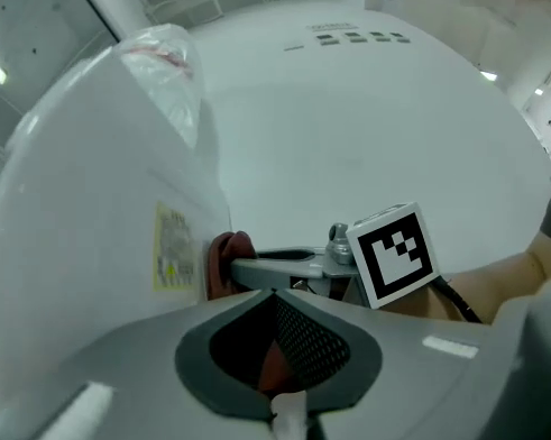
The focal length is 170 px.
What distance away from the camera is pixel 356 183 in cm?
28.0

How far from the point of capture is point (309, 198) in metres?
0.285

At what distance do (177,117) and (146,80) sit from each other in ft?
0.255

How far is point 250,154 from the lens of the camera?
33.3cm

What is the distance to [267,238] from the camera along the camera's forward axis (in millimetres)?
274

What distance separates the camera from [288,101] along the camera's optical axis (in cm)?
36.9

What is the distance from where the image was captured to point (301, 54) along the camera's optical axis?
443 mm

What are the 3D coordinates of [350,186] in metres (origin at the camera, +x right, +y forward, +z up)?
(0.132, 0.280, 0.057)

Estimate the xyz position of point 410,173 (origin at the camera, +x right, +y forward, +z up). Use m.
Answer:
(0.261, 0.271, 0.087)

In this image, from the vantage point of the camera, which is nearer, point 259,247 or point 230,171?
point 259,247

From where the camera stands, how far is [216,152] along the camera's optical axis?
0.350 metres

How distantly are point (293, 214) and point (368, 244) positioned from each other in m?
0.178

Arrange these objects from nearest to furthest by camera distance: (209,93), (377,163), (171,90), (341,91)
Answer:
(171,90), (377,163), (341,91), (209,93)

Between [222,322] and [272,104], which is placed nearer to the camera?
[222,322]

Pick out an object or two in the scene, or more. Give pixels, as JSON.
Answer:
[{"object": "dispenser", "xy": [84, 204]}]

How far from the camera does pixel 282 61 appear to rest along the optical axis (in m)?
0.443

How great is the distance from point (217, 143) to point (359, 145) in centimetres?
31.3

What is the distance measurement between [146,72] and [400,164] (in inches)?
18.50
